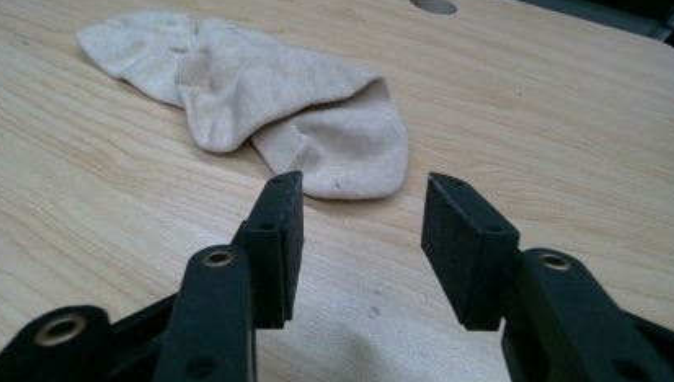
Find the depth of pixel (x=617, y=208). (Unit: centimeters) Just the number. 19.7
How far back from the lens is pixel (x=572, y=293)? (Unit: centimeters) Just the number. 5.9
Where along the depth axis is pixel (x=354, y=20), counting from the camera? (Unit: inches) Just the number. 12.1
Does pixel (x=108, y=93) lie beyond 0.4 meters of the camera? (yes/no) No
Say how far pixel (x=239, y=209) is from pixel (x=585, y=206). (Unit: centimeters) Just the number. 18.3
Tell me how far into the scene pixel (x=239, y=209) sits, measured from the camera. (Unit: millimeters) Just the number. 161
